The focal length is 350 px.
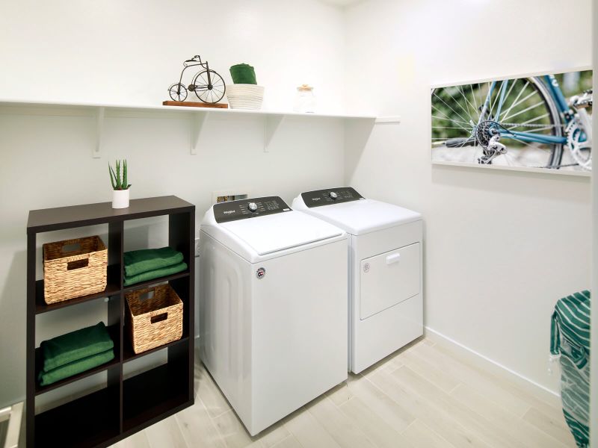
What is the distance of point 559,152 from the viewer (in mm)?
1666

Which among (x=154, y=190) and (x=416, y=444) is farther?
(x=154, y=190)

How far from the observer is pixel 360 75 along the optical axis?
267 cm

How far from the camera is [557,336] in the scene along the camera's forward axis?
117 centimetres

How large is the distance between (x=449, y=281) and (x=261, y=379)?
53.4 inches

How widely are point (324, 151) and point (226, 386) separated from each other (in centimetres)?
180

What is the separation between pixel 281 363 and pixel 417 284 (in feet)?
3.65

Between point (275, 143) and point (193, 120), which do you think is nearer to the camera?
point (193, 120)

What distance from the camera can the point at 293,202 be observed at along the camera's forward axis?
2441mm

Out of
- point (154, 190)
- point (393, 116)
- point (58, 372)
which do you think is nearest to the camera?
point (58, 372)

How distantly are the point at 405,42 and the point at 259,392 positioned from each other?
7.48 feet

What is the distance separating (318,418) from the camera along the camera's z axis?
1765mm

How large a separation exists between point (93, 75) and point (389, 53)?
6.05 ft

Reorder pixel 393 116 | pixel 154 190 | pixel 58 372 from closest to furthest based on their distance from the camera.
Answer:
1. pixel 58 372
2. pixel 154 190
3. pixel 393 116

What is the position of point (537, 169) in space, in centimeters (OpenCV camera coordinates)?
(119, -27, 175)

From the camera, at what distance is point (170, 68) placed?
198 cm

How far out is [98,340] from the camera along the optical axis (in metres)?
1.60

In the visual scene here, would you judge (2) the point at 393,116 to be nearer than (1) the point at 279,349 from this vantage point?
No

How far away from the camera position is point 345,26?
2.75 meters

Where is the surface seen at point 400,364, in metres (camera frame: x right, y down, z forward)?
(0.63, 0.87, 2.17)

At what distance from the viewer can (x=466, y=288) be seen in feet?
7.14

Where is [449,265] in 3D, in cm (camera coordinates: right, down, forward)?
(97, 27, 225)

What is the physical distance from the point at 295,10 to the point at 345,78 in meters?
0.63
